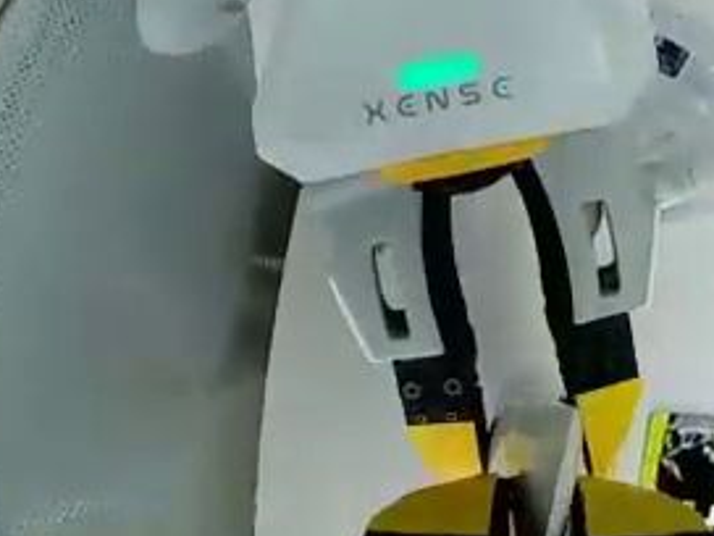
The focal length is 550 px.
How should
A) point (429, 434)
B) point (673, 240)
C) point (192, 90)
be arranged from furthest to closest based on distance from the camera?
point (192, 90) > point (673, 240) > point (429, 434)

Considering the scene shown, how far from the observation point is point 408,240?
0.14m

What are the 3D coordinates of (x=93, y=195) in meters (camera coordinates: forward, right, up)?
(0.271, -0.143, 0.034)

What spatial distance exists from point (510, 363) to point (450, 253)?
0.13 meters

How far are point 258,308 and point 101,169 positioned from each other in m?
0.14

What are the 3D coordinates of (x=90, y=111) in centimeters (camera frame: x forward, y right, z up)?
(26.1, -14.6, 7.5)

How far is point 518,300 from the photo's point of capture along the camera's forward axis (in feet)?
0.89

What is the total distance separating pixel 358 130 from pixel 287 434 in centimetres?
26.1

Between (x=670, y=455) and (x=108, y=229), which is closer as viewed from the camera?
(x=670, y=455)

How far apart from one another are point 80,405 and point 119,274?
0.07m

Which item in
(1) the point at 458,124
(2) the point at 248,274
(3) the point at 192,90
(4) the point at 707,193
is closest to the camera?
(1) the point at 458,124

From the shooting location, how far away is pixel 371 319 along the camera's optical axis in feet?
0.50

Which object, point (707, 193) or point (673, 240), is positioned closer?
point (707, 193)

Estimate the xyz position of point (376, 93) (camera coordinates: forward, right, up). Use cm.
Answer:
(6.5, 0.2, 2.1)

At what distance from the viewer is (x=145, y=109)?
28.9cm

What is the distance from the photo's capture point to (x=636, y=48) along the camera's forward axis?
59 mm

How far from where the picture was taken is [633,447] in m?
0.24

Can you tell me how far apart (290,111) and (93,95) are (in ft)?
0.79

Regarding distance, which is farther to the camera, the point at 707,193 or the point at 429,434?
the point at 707,193

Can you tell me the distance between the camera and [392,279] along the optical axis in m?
0.15

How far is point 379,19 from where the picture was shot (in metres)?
0.06

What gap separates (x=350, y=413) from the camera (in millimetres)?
290

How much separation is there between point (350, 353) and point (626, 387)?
16.9cm
